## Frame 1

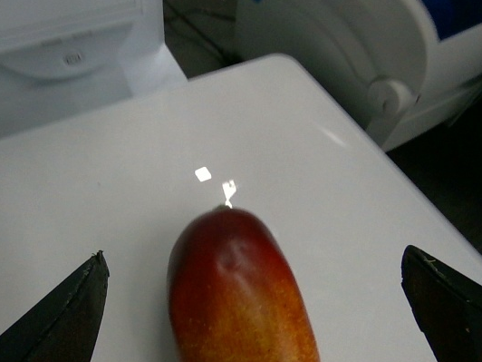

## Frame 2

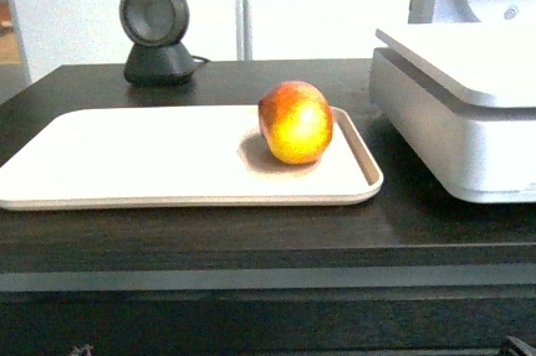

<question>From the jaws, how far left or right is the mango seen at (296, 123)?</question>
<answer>right: 3.1cm</answer>
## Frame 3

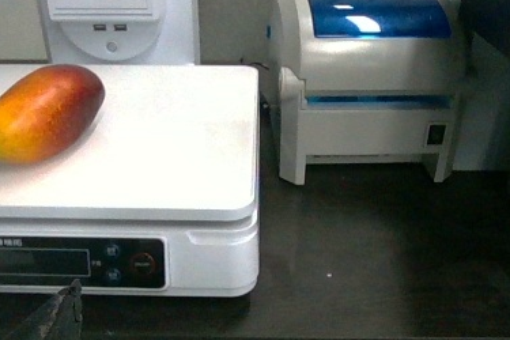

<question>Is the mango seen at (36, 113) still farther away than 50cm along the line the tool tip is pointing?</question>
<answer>no</answer>
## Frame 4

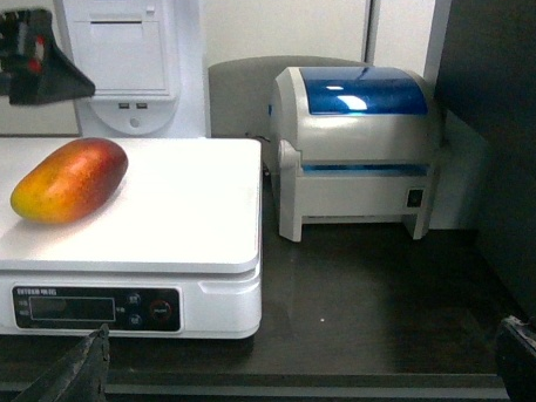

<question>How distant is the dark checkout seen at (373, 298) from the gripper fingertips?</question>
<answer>38.3cm</answer>
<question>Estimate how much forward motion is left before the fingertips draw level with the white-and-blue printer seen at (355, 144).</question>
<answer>39.5cm</answer>
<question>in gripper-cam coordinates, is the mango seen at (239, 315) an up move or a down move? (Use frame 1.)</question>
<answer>down</answer>
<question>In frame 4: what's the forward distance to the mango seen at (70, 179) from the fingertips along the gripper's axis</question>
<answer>27.7cm</answer>
